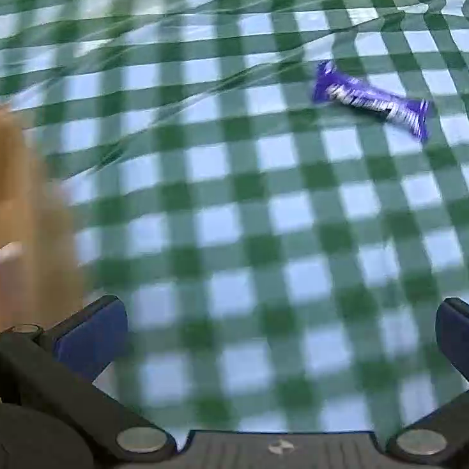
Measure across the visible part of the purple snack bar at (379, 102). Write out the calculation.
Real span ~ 11.1 cm
Opposite edges: (315, 79), (426, 120)
Span in pixels = sqrt((426 - 315)**2 + (120 - 79)**2) = 118 px
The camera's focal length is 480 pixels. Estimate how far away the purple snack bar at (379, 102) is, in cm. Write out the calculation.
Distance = focal length * real span / span in pixels = 480 * 11.1 / 118 = 45.2 cm
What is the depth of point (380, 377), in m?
0.321
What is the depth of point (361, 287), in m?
0.356
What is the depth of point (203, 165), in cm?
39.7
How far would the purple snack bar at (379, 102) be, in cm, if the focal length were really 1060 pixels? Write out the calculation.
Distance = focal length * real span / span in pixels = 1060 * 11.1 / 118 = 99.7 cm
